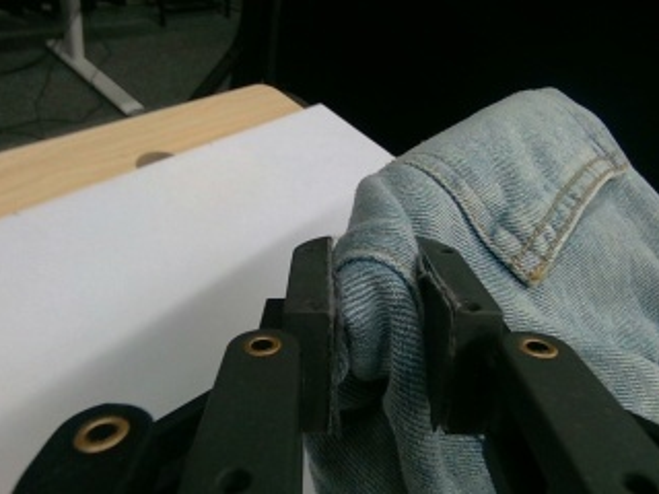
Between the denim located at <538, 206> and the spot at <476, 375>, which is further from where the shot was taken? The denim located at <538, 206>
Between the spot at <596, 239> and the spot at <68, 64>, which is at greater depth? The spot at <68, 64>
quick q: the spot at <431, 248> under 20 centimetres from the cam? (yes/no) Yes
Find which of the spot at <359, 400> and the spot at <165, 260> lies farther from the camera. The spot at <165, 260>
What's the length of the vector from the spot at <165, 260> to the denim located at <538, 206>? No need to be exact. 31 centimetres
How far off is the spot at <431, 248> from the spot at <476, 375>? No need to be exact. 3 centimetres
Estimate how far from the lens the spot at <225, 233> is. No need to be exact. 41 centimetres
